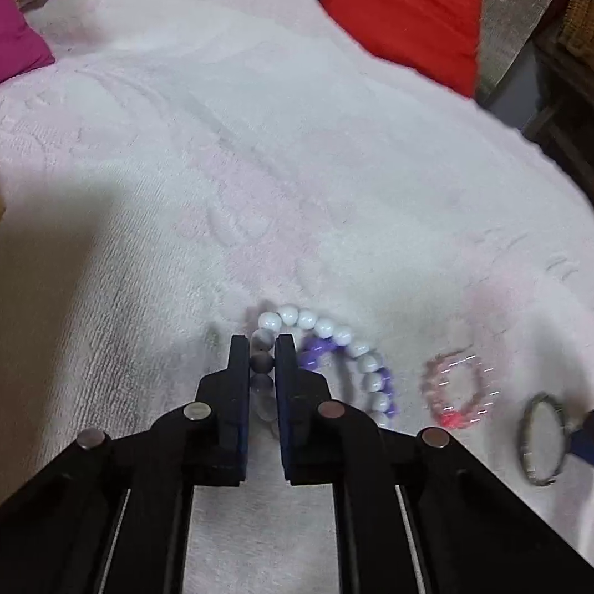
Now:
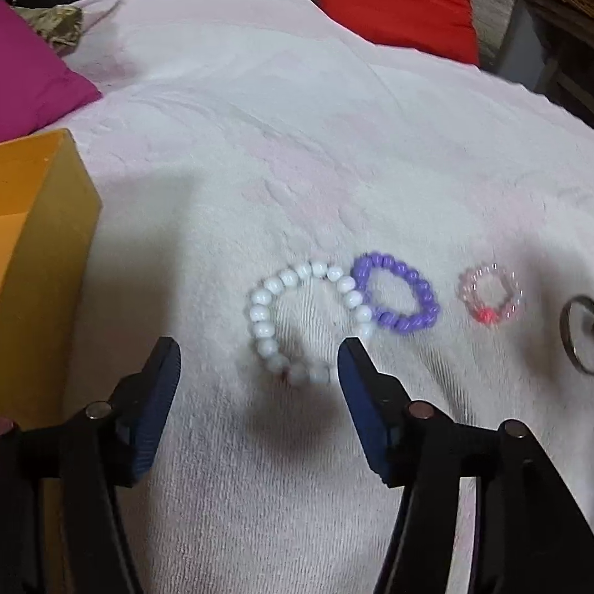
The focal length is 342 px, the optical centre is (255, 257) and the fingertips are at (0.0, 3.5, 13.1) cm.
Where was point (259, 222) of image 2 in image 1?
[188, 270]
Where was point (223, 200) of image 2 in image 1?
[149, 228]
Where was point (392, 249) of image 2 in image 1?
[353, 324]
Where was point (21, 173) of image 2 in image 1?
out of view
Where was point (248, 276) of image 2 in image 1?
[160, 348]
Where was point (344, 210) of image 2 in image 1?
[302, 264]
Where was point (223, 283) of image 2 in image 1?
[126, 354]
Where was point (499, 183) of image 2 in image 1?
[488, 247]
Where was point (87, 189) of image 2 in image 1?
out of view
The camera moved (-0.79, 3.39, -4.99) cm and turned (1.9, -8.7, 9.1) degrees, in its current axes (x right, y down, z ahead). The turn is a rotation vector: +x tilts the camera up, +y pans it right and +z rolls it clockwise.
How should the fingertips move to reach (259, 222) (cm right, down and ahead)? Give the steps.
Match in image 1: (188, 270)
Lens distortion: small
With the camera's turn undone = (188, 270) rotated by (-1.9, 8.7, -9.1) degrees = (244, 287)
Parallax in y = 287 - 222 = 65 px
Pixels from centre = 287 - 257 = 30 px
Depth = (focal length · move down - pixels from centre · move ahead) / parallax = (342 · 3.39 - 30 · (-4.99)) / 65 = (1159.38 - (-149.7)) / 65 = 1309.08 / 65 = 20.1 cm
Right of the camera = (x - centre x) · depth / focal length = (259 - 255) · 20.1 / 342 = 0.2 cm
Down from the camera = (y - centre y) · depth / focal length = (222 - 257) · 20.1 / 342 = -2.1 cm
Offset = (right, down, depth) - fingertips = (0.2, -2.1, 20.1) - (0.0, 3.5, 13.1) = (0.2, -5.6, 7.0) cm
Would closing now pinch that exact spot? no
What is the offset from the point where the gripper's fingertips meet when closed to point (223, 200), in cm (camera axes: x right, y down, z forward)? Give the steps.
Match in image 1: (149, 228)
Lens distortion: small
With the camera's turn undone = (149, 228) rotated by (-1.9, 8.7, -9.1) degrees = (201, 253)
Parallax in y = 253 - 200 = 53 px
Pixels from centre = 253 - 257 = -4 px
Depth = (focal length · move down - pixels from centre · move ahead) / parallax = (342 · 3.39 - (-4) · (-4.99)) / 53 = (1159.38 - 19.96) / 53 = 1139.42 / 53 = 21.5 cm
Right of the camera = (x - centre x) · depth / focal length = (223 - 255) · 21.5 / 342 = -2.0 cm
Down from the camera = (y - centre y) · depth / focal length = (200 - 257) · 21.5 / 342 = -3.6 cm
Offset = (right, down, depth) - fingertips = (-2.0, -3.6, 21.5) - (0.0, 3.5, 13.1) = (-2.0, -7.1, 8.4) cm
Would closing now pinch that exact spot? no
